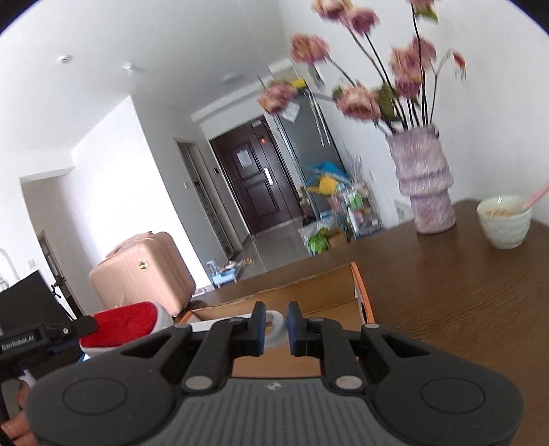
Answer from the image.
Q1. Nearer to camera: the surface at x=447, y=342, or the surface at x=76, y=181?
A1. The surface at x=447, y=342, it seems.

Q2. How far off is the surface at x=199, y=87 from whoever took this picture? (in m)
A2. Around 3.14 m.

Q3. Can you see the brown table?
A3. Yes.

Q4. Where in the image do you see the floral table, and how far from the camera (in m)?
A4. I don't see any floral table in this image.

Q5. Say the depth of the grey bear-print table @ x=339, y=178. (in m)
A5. I don't see any grey bear-print table in this image.

